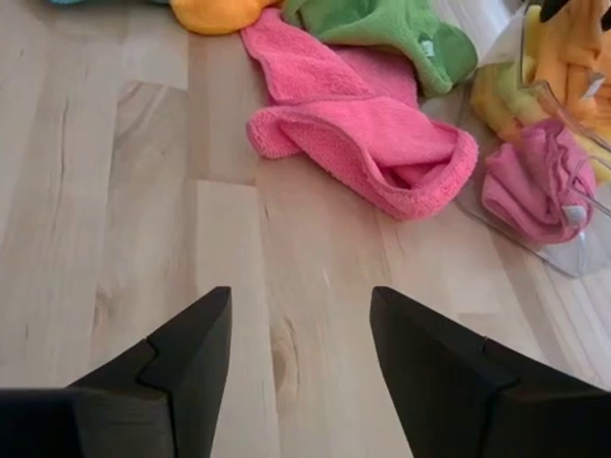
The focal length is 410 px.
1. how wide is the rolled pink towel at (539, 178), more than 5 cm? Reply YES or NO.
YES
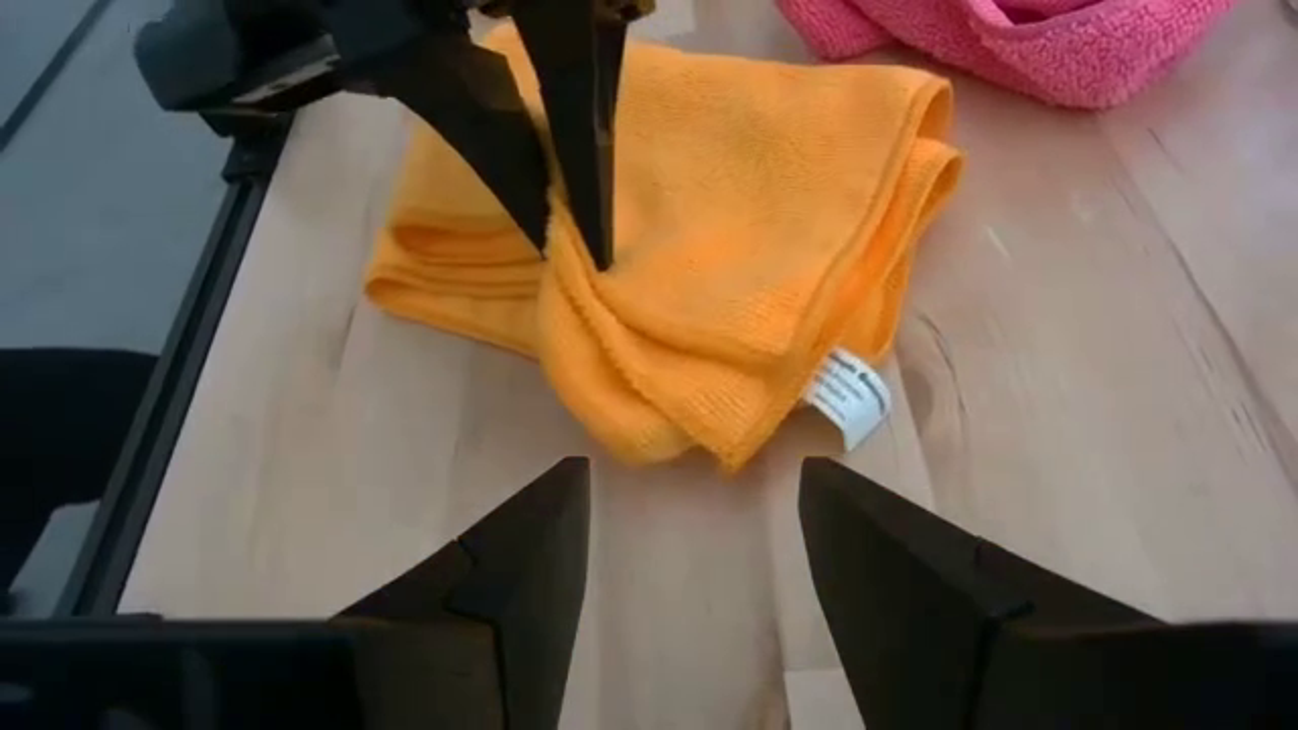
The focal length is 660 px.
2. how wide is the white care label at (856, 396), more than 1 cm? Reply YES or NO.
YES
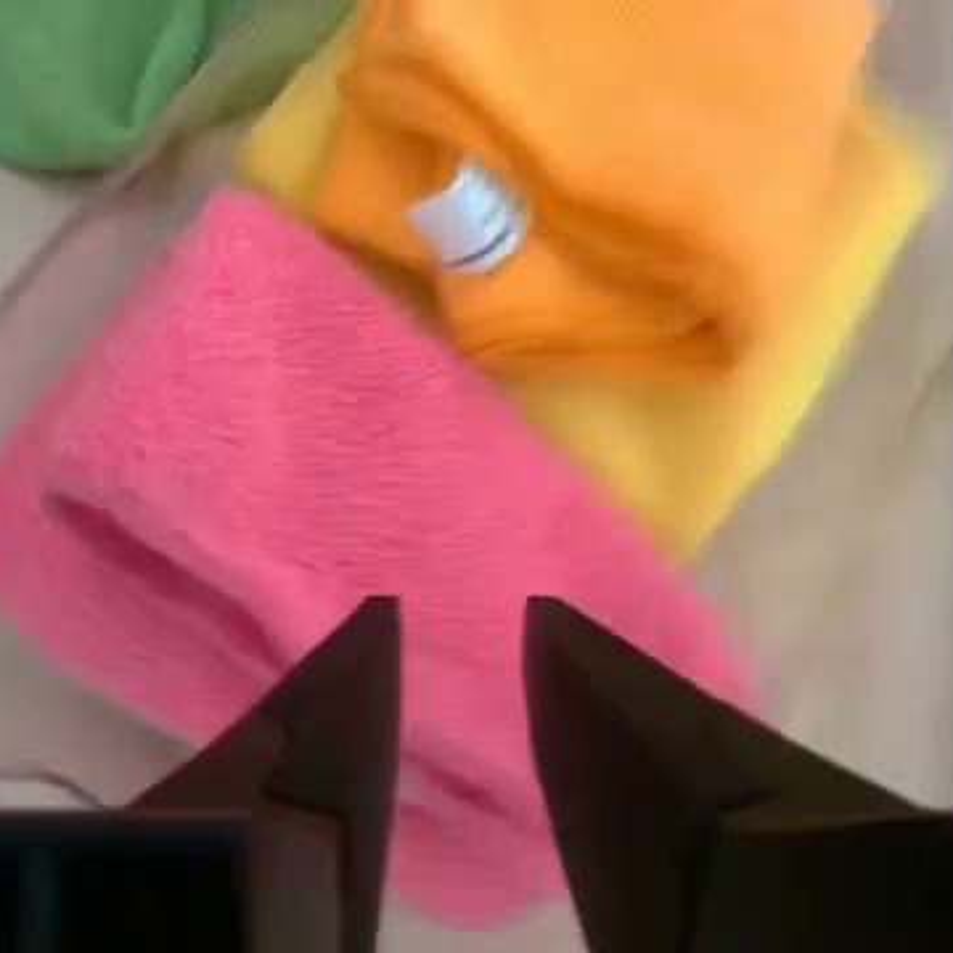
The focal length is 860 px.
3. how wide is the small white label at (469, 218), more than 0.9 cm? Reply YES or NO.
YES
